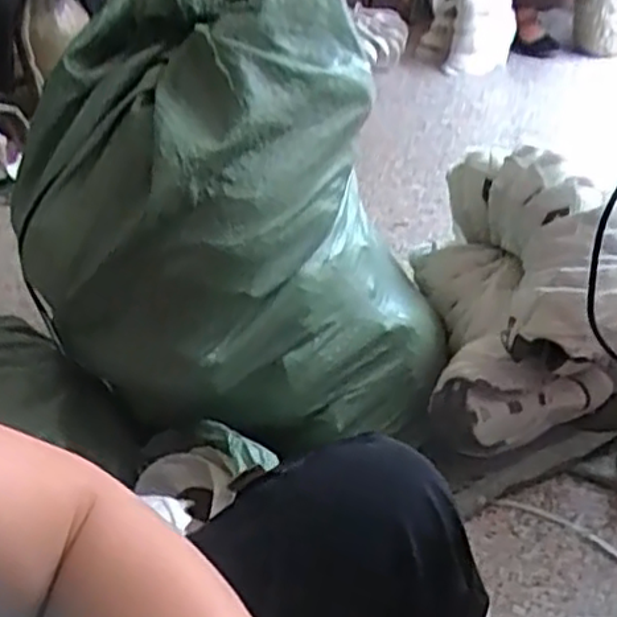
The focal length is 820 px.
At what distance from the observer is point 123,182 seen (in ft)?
2.924

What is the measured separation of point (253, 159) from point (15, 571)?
0.659m

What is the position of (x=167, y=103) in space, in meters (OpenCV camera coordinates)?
(-0.154, -0.224, 0.901)

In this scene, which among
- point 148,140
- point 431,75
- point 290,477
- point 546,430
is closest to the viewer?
point 290,477

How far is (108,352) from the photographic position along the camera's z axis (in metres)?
0.948

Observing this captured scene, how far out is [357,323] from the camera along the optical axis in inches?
40.41

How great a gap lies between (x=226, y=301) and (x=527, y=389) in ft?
1.391

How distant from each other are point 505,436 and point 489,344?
0.124 m

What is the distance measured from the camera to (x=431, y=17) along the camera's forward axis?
2.603 metres

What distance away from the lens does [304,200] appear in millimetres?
939

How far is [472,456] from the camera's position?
106.2 centimetres

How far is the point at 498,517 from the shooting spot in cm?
103.5

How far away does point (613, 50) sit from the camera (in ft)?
8.147

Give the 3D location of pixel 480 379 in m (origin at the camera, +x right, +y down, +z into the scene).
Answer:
(0.226, 0.094, 1.069)

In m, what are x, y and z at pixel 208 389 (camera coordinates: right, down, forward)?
(-0.115, 0.092, 0.934)

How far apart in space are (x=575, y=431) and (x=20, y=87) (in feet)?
5.875

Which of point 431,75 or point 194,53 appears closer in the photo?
point 194,53

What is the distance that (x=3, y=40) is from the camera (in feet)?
7.291

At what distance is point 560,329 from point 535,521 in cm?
25.3

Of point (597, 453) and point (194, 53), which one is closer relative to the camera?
point (194, 53)

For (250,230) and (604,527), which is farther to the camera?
(604,527)

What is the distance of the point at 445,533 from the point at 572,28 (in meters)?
2.555

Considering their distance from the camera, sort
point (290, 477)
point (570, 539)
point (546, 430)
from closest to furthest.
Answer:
point (290, 477)
point (570, 539)
point (546, 430)
